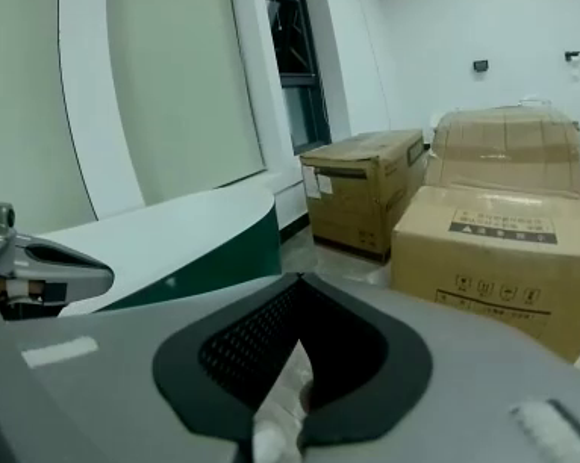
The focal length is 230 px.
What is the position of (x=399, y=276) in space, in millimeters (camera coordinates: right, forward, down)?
(286, 591, 129)

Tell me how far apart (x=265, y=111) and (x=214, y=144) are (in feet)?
1.194

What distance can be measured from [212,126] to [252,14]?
2.344ft

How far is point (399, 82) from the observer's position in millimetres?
2268

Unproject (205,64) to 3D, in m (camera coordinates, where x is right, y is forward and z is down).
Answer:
(-0.490, 0.996, -0.883)

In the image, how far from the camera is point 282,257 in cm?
133.2

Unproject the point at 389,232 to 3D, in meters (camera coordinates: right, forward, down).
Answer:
(0.459, 1.022, 0.018)

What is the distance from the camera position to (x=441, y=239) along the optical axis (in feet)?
1.522

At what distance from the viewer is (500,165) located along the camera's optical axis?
1.786ft

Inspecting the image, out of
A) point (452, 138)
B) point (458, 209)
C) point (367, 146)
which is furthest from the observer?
point (367, 146)

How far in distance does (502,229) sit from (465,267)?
123 millimetres

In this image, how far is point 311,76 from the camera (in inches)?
65.24

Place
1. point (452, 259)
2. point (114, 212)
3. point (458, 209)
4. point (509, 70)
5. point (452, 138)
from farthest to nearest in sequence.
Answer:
point (509, 70), point (114, 212), point (452, 138), point (458, 209), point (452, 259)

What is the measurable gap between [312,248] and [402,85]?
2459 mm

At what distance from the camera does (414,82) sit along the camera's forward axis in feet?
7.099

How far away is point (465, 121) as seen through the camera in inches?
25.25

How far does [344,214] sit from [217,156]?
76.0cm

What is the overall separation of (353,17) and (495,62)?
172.0 centimetres

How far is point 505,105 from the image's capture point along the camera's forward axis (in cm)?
166.7

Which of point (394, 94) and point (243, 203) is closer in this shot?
point (243, 203)

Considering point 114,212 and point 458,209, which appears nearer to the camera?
point 458,209

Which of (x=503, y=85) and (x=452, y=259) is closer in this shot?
(x=452, y=259)

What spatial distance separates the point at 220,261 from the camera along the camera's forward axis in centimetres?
51.4
